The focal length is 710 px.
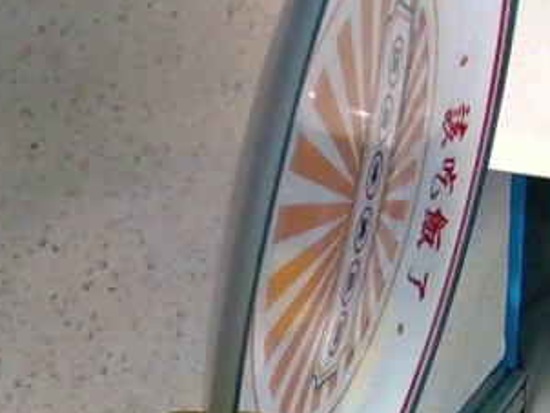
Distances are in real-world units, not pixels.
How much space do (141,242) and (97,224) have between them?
24 mm

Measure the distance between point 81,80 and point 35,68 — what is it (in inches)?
0.75

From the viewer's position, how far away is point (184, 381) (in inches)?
11.59

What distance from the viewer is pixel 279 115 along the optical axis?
0.080m

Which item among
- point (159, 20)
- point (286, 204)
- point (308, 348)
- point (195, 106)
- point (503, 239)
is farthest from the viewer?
point (503, 239)

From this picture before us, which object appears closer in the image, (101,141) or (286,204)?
(286,204)

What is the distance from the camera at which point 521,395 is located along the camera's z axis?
0.753 metres

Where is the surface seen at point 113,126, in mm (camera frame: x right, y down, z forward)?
(-57, -28, 246)

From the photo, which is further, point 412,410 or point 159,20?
point 159,20

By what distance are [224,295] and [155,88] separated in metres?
0.193

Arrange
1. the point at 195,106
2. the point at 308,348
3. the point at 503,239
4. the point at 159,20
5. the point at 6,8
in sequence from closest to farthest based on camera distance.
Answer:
the point at 308,348, the point at 6,8, the point at 159,20, the point at 195,106, the point at 503,239

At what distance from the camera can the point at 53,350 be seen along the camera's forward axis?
23.4 centimetres

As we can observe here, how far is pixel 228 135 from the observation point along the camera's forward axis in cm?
30.1

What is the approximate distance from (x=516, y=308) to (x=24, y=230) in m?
0.615

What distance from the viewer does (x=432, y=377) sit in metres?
0.534

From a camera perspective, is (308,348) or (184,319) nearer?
(308,348)

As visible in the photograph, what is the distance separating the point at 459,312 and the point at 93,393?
380mm

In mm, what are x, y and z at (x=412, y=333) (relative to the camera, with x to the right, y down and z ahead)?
(41, 39, 221)

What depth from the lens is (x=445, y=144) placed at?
0.209 metres

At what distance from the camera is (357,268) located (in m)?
0.169

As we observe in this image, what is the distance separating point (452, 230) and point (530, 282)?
21.27 inches

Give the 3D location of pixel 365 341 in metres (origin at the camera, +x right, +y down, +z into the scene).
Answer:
(0.023, 0.035, 0.189)

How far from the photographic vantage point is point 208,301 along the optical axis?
0.302m
